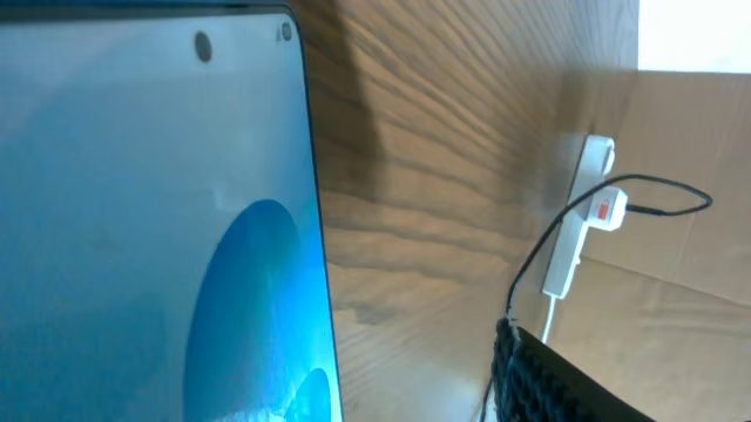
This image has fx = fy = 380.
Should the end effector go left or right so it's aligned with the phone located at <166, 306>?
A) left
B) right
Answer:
A)
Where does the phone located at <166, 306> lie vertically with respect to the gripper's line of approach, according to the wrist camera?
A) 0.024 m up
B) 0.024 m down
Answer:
A)
